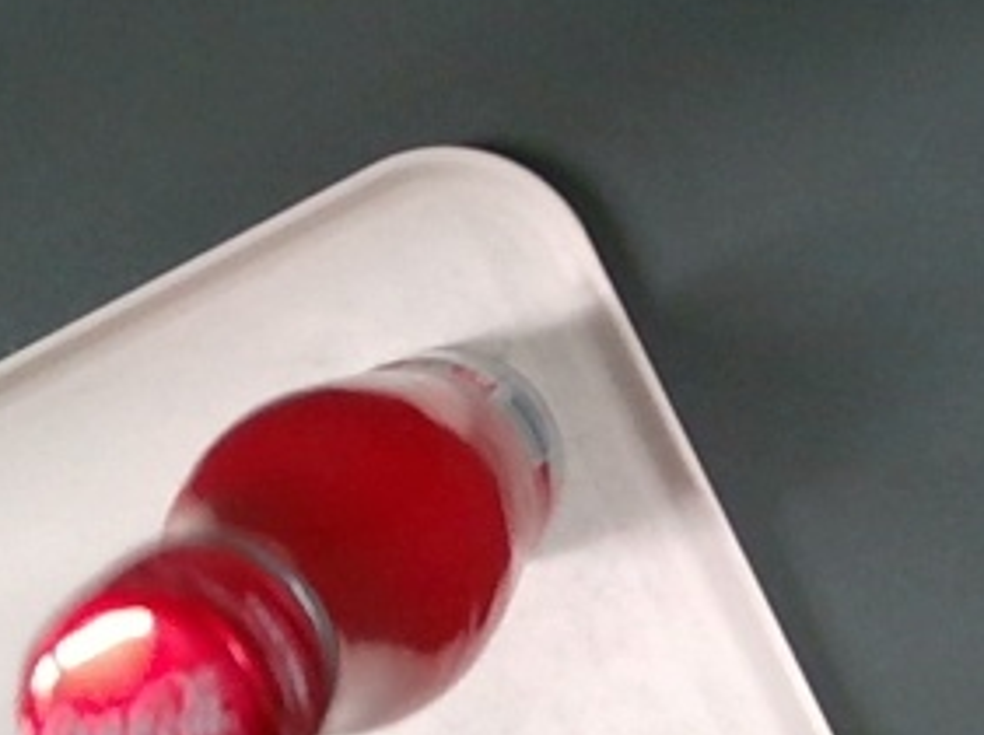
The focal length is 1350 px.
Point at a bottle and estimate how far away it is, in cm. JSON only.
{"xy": [323, 596], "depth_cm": 14.5}
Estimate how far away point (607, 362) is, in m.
0.298
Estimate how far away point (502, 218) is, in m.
0.296
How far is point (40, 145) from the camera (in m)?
0.306
